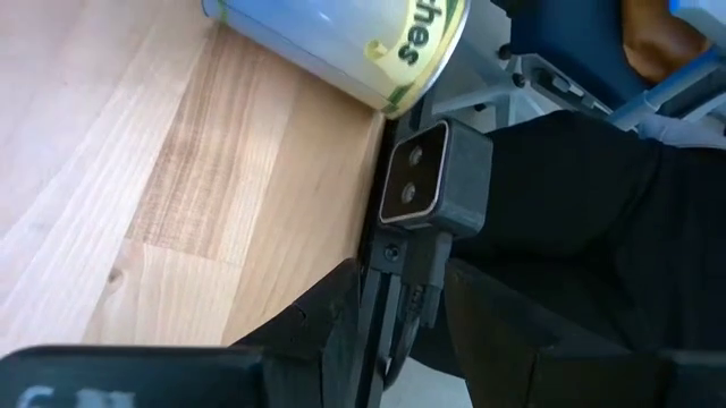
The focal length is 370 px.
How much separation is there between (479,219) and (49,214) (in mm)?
163

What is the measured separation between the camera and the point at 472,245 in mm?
485

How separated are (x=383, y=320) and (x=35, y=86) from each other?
0.173m

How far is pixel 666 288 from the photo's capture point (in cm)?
37.3

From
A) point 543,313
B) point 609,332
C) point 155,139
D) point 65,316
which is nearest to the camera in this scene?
point 543,313

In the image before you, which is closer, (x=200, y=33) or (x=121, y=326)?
(x=121, y=326)

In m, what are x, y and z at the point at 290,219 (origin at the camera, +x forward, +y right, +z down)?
(0.173, -0.035, 0.005)

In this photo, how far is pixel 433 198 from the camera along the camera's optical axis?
0.473 ft

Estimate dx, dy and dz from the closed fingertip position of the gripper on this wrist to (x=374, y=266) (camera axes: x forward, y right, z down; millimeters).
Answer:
(69, -6, 10)

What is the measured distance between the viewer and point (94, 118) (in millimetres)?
145

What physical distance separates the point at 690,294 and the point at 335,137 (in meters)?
0.402

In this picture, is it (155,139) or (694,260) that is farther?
(694,260)

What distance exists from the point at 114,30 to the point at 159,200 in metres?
0.076

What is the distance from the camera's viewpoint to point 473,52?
1395 mm

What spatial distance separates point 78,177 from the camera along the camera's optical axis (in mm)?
140

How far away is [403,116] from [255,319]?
13.0 cm

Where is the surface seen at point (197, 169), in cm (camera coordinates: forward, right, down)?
(15.9, -7.3, -1.7)

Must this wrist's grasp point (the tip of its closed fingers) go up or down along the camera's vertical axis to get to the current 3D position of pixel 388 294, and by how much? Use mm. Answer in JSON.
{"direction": "down", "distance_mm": 23}

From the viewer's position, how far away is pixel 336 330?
0.224ft

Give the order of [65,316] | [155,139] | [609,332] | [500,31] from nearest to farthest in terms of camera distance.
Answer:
[65,316]
[155,139]
[609,332]
[500,31]

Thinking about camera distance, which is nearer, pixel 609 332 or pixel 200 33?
pixel 200 33

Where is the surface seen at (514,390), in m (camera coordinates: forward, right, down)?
(0.065, 0.026, 0.033)

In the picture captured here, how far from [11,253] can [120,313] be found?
0.134ft

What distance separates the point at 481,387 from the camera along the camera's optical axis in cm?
7.9

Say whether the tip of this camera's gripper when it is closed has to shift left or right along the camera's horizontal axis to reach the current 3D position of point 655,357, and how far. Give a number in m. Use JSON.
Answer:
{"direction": "right", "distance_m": 0.019}

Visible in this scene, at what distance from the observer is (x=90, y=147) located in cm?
14.3

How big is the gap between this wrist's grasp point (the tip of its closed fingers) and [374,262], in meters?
0.070
